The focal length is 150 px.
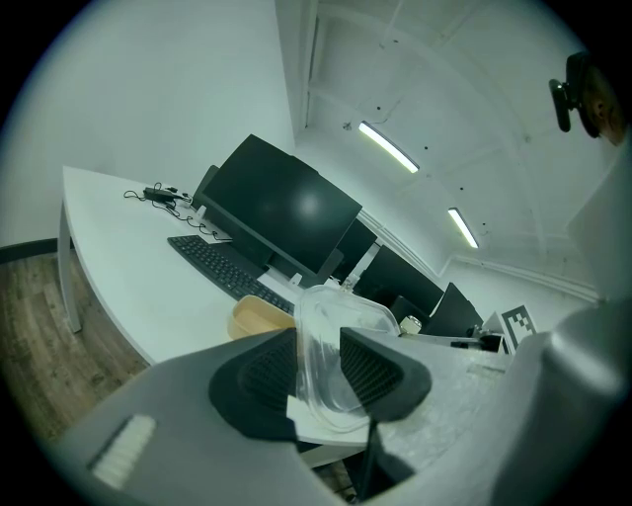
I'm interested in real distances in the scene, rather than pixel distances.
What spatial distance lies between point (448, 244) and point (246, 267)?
13.931 feet

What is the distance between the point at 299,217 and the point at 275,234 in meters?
0.101

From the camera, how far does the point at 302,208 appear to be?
49.5cm

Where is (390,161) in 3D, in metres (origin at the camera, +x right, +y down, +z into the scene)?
(1.459, -1.831, 2.511)

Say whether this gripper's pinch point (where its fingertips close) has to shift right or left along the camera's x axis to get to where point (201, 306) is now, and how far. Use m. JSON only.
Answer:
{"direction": "left", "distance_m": 0.234}

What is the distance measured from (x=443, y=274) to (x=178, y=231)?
443.8cm

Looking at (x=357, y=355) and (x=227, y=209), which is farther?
(x=227, y=209)

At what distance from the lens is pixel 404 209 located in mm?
2913

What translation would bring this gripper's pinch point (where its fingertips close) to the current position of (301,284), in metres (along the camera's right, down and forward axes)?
(-0.078, 0.087, 0.566)

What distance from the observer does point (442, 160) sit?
174.4cm

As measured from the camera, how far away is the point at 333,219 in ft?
1.669

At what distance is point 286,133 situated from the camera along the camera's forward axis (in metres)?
2.335

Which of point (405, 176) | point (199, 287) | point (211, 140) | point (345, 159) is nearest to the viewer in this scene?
point (199, 287)

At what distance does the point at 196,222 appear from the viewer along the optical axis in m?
0.516

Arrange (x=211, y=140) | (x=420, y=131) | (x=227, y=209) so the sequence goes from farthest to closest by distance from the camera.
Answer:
(x=420, y=131)
(x=211, y=140)
(x=227, y=209)

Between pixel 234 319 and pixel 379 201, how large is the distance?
3301mm

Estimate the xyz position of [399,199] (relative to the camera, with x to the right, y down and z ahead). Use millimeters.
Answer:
(1795, -1191, 2905)

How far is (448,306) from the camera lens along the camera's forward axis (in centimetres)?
51.3

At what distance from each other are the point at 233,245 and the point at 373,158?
3.293 metres

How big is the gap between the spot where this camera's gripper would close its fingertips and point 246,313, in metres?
0.270

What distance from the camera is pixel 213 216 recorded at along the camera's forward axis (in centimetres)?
62.2

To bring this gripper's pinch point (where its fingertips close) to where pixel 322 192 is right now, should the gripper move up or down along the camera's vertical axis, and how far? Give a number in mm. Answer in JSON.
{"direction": "up", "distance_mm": 270}

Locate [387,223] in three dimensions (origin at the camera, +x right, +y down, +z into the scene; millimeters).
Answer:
(1485, -630, 2937)

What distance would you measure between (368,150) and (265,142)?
2998 mm

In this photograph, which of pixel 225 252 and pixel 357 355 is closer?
pixel 357 355

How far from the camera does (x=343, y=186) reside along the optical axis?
2.900 meters

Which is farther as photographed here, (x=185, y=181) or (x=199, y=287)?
(x=185, y=181)
